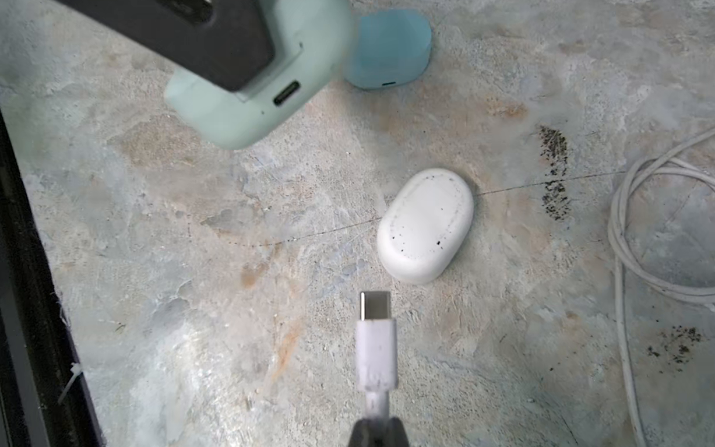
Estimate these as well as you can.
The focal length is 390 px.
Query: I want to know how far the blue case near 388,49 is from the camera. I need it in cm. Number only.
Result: 23.4
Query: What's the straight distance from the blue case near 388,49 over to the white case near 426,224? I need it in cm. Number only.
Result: 10.8
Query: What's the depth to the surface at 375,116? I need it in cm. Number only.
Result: 24.9
